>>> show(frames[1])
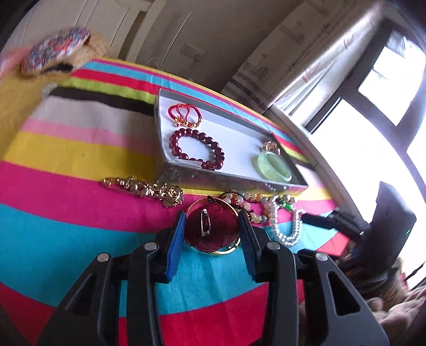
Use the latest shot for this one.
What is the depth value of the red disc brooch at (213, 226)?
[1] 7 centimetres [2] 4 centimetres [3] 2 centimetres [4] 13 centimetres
[4] 13 centimetres
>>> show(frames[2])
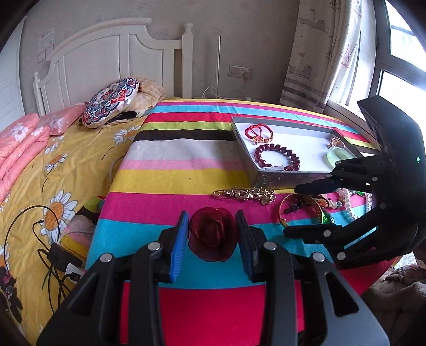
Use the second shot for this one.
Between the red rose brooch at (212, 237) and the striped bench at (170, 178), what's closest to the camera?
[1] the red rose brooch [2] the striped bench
[1] the red rose brooch
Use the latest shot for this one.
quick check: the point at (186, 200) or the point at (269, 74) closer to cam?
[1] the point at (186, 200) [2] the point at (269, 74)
[1] the point at (186, 200)
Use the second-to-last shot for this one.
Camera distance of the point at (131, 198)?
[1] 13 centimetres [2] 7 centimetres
[1] 13 centimetres
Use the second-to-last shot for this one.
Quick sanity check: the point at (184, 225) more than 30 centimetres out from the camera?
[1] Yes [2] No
[2] No
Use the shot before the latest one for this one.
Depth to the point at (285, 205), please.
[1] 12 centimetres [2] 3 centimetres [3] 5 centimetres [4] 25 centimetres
[4] 25 centimetres
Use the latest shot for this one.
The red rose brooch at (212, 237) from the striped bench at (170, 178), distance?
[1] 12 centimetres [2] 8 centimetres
[1] 12 centimetres
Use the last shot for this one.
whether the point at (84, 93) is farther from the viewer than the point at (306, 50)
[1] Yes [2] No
[1] Yes
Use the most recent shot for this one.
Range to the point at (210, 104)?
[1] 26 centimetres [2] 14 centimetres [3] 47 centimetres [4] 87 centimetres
[3] 47 centimetres
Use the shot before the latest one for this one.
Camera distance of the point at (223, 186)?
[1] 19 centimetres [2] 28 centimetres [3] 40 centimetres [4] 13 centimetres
[1] 19 centimetres
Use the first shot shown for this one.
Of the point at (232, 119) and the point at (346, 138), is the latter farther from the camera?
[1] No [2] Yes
[2] Yes
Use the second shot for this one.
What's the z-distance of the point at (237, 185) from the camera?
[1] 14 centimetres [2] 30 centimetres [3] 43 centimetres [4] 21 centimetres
[4] 21 centimetres
